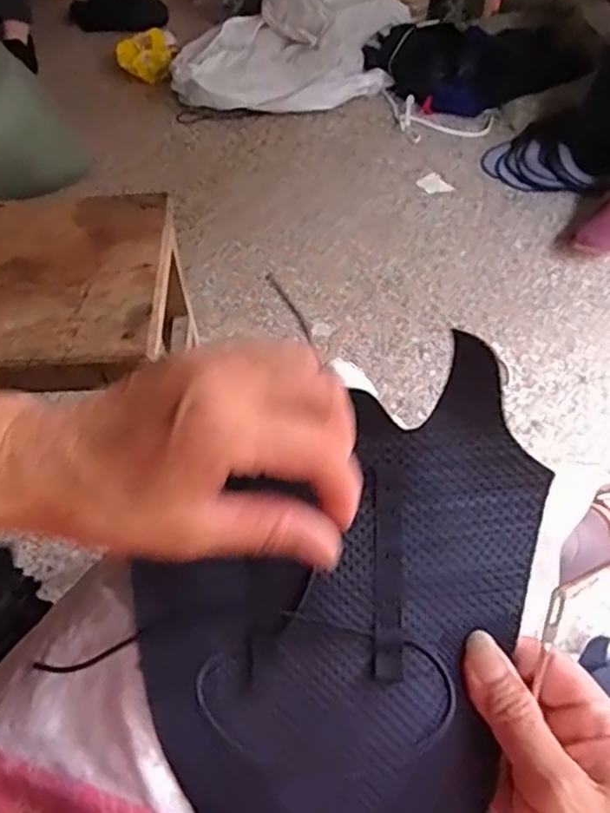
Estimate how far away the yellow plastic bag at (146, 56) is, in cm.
160.9
